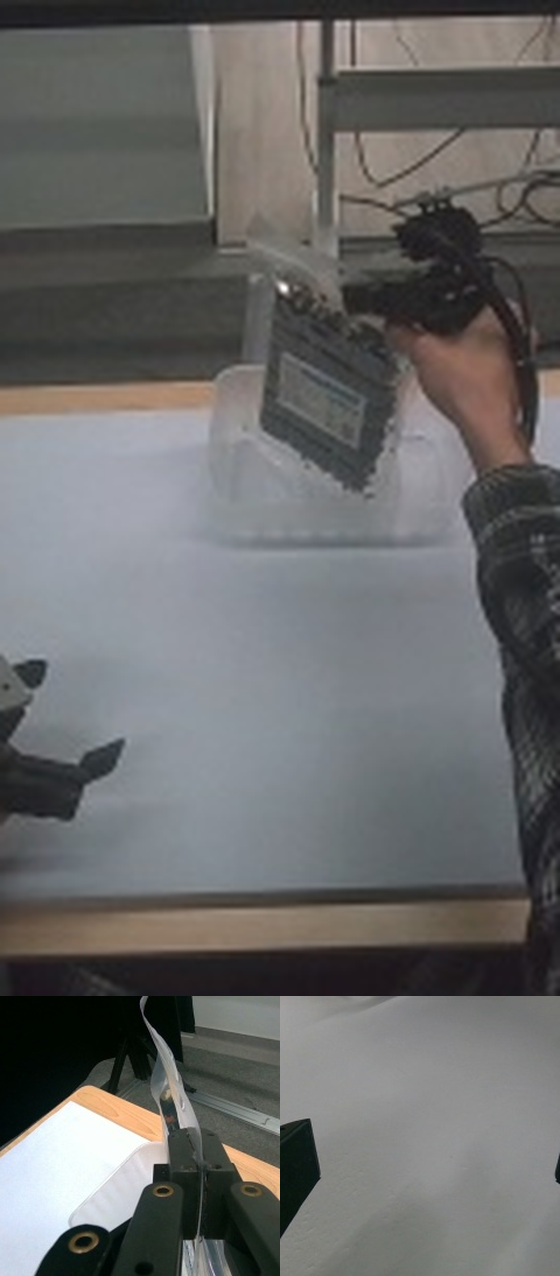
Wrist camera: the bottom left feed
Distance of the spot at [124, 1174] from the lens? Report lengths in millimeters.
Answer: 280 millimeters.
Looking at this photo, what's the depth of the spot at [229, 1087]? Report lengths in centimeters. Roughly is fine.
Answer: I'd estimate 136 centimeters.
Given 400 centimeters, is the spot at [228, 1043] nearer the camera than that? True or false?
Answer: true
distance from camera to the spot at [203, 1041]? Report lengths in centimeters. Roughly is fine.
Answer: The camera is 170 centimeters from the spot at [203, 1041].
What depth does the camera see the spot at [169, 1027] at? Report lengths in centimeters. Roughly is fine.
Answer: The camera is 126 centimeters from the spot at [169, 1027].
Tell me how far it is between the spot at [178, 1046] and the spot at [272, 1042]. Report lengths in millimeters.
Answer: Somewhere around 593 millimeters.
